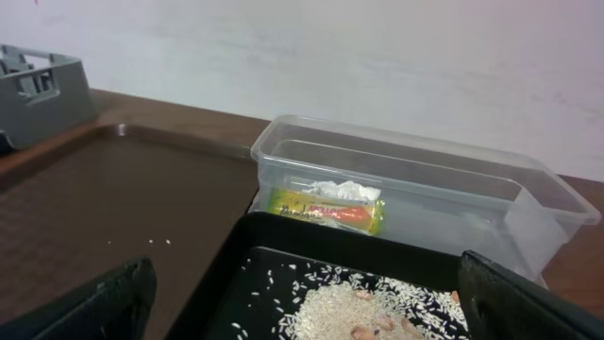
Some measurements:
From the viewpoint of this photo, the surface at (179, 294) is 11 inches away.
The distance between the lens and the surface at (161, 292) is 11 inches.
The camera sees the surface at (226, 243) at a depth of 11 inches.
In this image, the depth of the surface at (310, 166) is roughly 12 inches.
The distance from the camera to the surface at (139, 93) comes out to 26 inches.
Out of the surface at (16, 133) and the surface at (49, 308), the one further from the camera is the surface at (16, 133).
